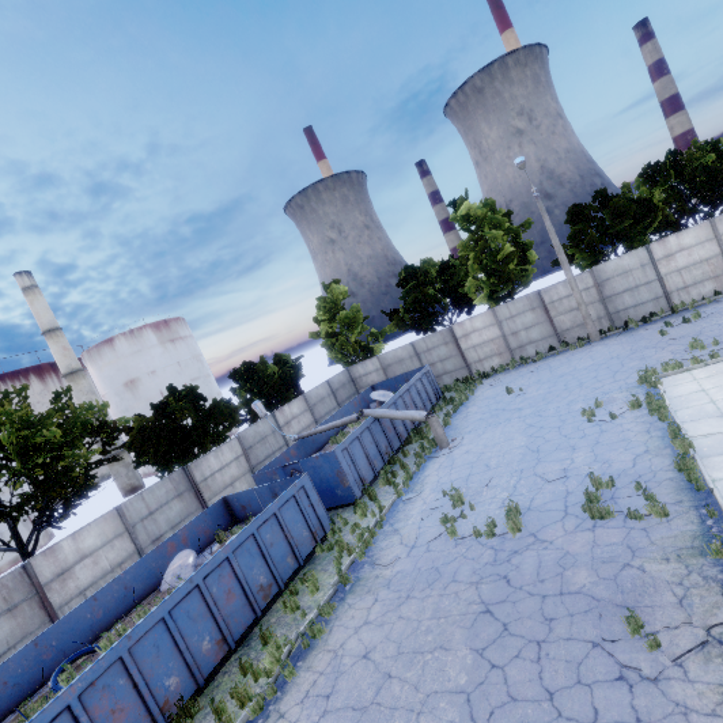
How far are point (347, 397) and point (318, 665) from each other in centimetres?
2194

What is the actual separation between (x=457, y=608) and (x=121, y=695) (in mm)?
6758

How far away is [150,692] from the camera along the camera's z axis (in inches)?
364

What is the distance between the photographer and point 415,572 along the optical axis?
10.7 m

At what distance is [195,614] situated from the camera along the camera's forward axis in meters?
10.5

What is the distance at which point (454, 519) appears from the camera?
11.9m

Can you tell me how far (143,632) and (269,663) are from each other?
271 cm

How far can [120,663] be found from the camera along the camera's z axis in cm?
903

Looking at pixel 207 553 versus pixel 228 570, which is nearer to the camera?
pixel 228 570

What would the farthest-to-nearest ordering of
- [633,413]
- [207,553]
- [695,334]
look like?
[695,334], [207,553], [633,413]

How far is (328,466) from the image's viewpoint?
16.6 meters

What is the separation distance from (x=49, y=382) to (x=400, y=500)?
83588 millimetres

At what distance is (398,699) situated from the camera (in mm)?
7509

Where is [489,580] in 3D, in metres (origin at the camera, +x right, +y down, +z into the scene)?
(2.75, 4.65, 9.19)

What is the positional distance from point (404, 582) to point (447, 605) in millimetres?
1677

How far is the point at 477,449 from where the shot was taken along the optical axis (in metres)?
16.3

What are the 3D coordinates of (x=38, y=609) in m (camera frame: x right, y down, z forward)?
(-9.67, 7.46, 13.89)

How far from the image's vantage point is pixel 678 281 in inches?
854

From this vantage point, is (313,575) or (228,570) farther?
(313,575)

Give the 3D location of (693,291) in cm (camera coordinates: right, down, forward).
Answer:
(1729, -364, 2151)

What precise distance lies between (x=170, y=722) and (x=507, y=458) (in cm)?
1100

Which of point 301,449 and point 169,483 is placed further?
point 301,449

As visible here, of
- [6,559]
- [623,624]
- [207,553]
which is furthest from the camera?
[6,559]
